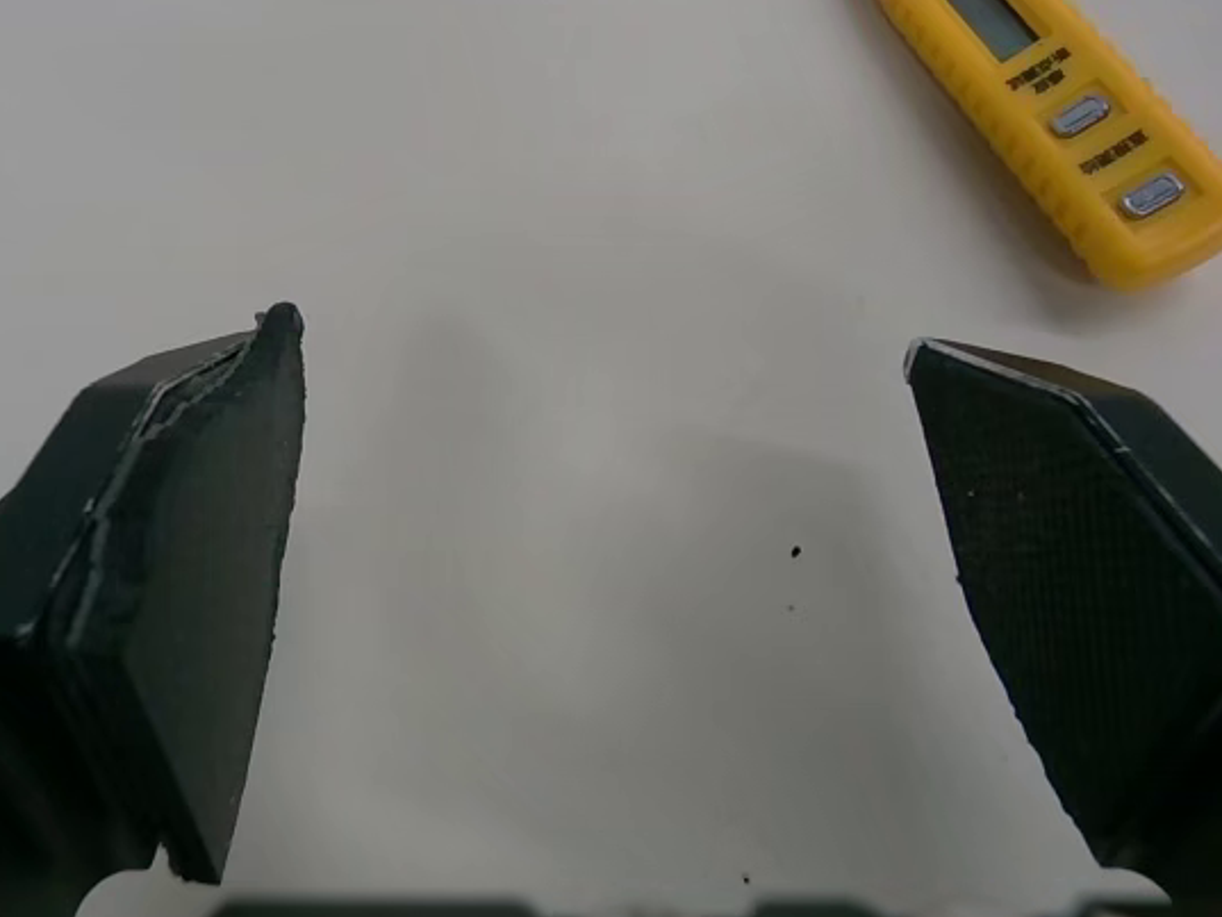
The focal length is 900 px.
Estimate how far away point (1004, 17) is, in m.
0.14
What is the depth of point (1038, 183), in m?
0.13
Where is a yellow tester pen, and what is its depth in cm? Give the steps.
Location: (1148, 205)
Edges: (960, 103), (1066, 3)
Apparent size = sqrt((1066 - 960)^2 + (103 - 3)^2) = 146 px
Real size: about 2.1 cm
Depth = focal length * real size / apparent size = 900 * 2.1 / 146 = 12.9 cm
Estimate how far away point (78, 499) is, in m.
0.06
